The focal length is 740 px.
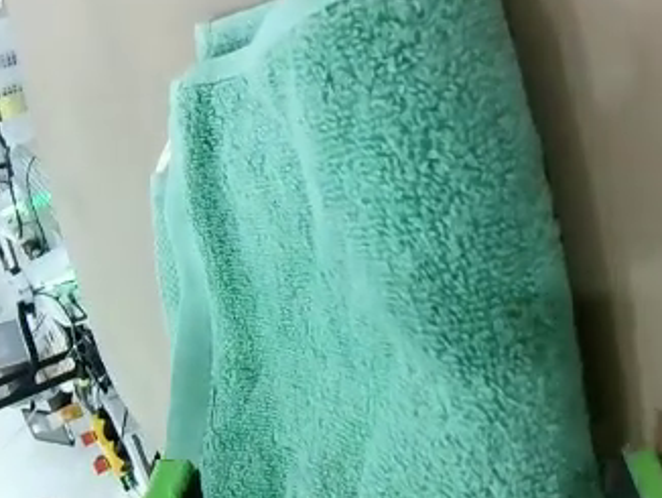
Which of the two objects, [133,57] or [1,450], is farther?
[1,450]

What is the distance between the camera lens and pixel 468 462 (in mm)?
146

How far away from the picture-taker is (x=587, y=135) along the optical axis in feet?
0.429

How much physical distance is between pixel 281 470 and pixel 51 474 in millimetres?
3403

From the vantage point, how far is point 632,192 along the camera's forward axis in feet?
0.413

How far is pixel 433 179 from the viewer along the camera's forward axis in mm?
131

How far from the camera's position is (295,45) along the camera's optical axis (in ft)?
0.427

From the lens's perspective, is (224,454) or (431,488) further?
(224,454)

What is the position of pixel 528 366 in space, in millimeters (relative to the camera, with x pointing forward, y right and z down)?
(136, 38, 22)

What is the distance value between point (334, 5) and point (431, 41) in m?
0.018

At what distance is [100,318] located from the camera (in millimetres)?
700

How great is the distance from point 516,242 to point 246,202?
0.112 meters

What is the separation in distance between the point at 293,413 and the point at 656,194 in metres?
0.140

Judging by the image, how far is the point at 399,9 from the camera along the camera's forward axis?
118 millimetres

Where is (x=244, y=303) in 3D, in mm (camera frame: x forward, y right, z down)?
(240, -28, 18)

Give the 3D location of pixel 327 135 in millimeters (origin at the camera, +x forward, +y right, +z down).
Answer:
(138, -1, -22)

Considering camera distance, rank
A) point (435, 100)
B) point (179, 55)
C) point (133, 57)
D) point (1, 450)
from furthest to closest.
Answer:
point (1, 450) → point (133, 57) → point (179, 55) → point (435, 100)

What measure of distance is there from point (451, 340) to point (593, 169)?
0.140 ft

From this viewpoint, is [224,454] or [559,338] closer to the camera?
[559,338]

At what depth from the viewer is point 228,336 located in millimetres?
249

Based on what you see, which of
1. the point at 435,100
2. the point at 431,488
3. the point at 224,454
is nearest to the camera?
the point at 435,100

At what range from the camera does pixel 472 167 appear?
129mm
